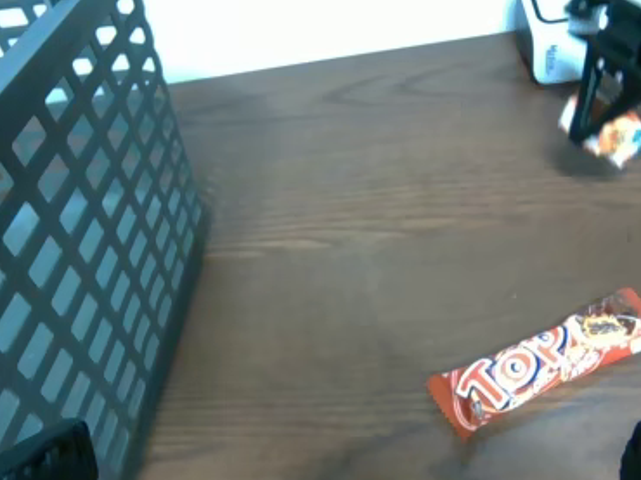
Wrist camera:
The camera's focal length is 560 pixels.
Question: Left or right: where is the basket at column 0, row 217 relative to the jaws?
Answer: My answer: left.

Question: What distance along the pointing axis separates the jaws from the basket?
Answer: 15cm from the fingertips.

